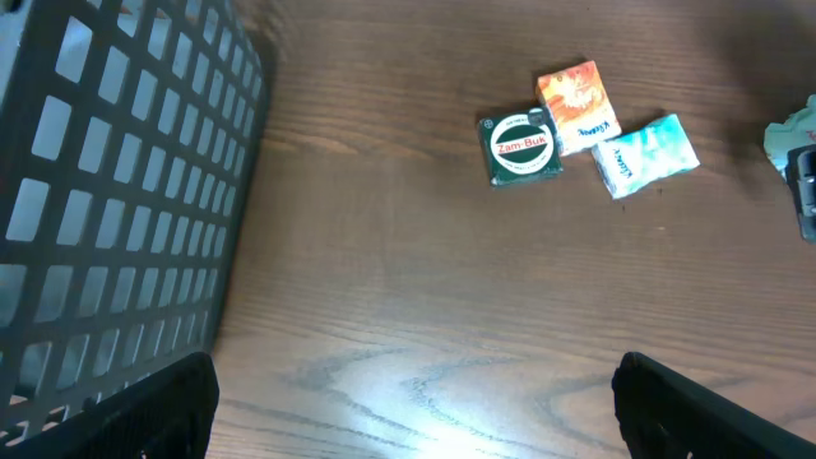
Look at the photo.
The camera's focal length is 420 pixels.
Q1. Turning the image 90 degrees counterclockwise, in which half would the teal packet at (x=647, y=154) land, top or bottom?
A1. top

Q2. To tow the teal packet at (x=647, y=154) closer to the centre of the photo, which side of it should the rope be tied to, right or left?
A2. left

